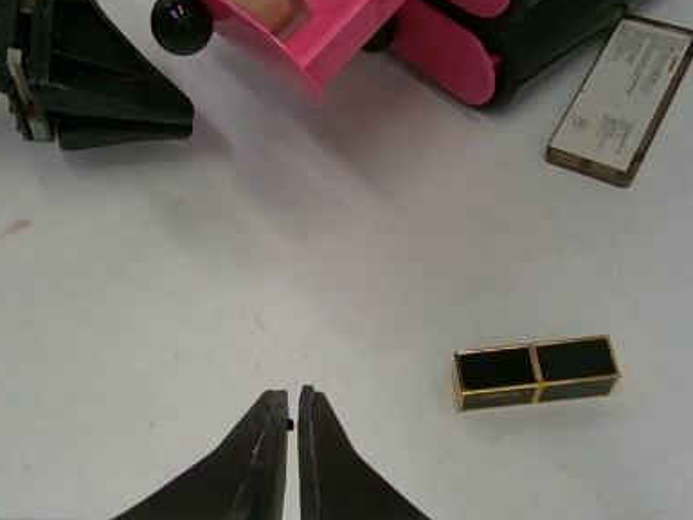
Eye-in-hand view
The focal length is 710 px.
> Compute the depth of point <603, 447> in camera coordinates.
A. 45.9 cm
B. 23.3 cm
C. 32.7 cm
C
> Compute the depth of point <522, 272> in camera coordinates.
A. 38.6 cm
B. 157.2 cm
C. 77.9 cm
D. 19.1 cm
A
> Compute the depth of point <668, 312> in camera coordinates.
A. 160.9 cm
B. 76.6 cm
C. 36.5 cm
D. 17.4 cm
C
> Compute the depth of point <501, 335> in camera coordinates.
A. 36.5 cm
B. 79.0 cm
A
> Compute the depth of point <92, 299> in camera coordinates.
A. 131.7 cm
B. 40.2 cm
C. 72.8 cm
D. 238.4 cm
B
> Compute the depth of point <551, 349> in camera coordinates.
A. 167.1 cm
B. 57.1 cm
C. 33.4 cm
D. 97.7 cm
C
